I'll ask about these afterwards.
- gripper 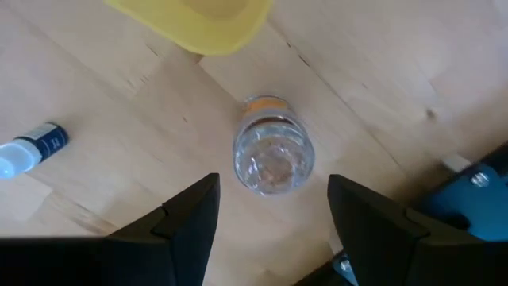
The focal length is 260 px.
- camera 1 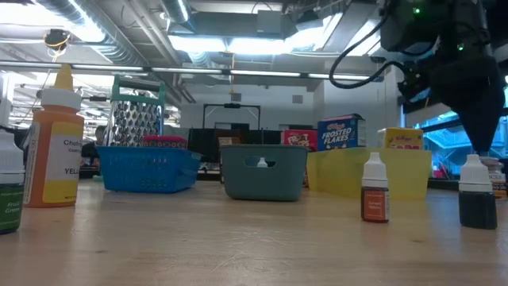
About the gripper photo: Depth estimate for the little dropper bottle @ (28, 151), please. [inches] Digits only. 5.5
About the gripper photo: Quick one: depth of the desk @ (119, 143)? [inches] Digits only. 6.8
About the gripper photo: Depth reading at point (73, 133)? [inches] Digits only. 6.6
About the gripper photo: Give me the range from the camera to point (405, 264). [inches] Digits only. 2.4
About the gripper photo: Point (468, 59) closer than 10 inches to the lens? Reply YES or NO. YES
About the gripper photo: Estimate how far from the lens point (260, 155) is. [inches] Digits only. 4.6
